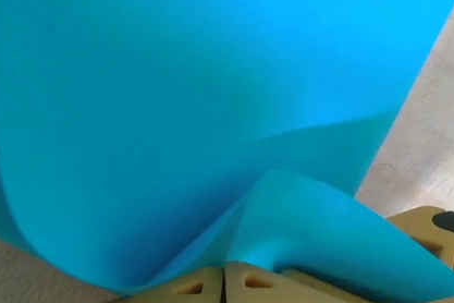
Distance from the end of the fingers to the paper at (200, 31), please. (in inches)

2.4 inches

